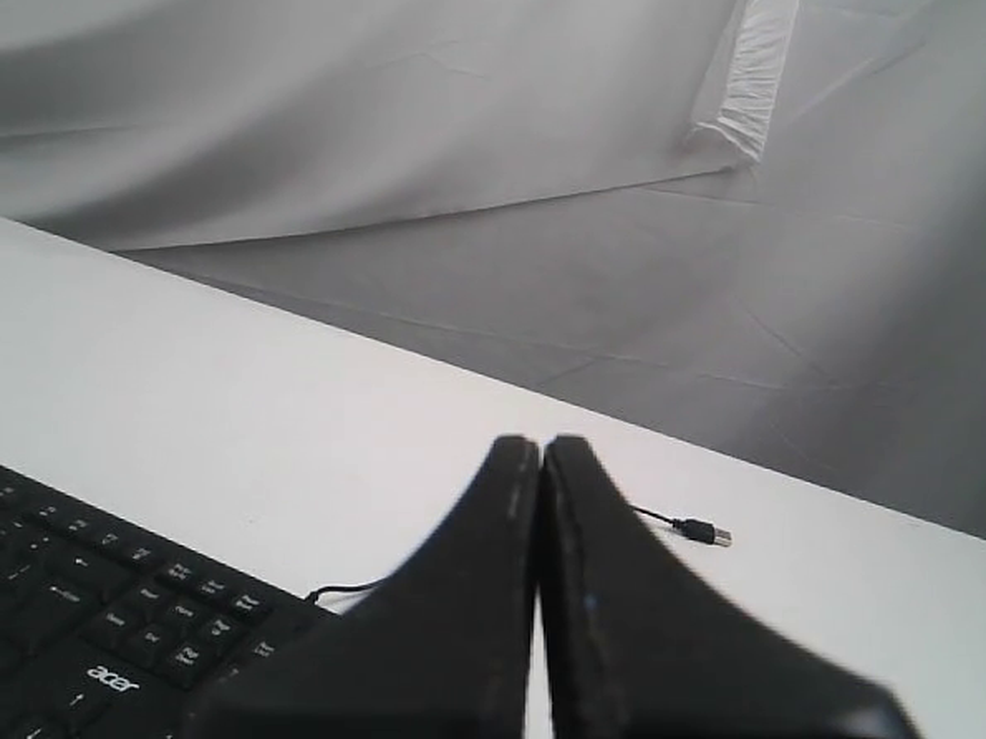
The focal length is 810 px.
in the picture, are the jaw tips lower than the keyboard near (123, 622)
no
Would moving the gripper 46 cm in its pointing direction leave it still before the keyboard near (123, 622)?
no
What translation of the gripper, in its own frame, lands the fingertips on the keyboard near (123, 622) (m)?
0.174 m to the left, 0.177 m down, 0.186 m forward
